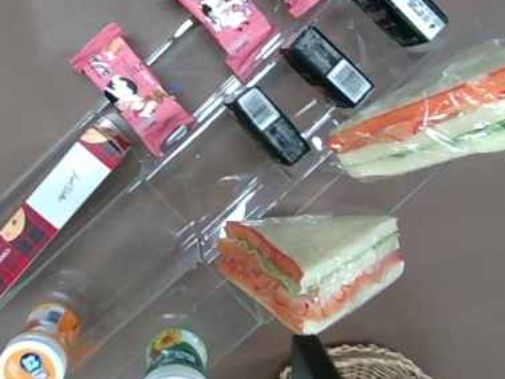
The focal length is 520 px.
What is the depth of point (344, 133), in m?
0.392
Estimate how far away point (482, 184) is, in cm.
56.5
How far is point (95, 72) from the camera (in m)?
0.491
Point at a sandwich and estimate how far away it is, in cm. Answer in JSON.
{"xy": [310, 268], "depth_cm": 31.9}
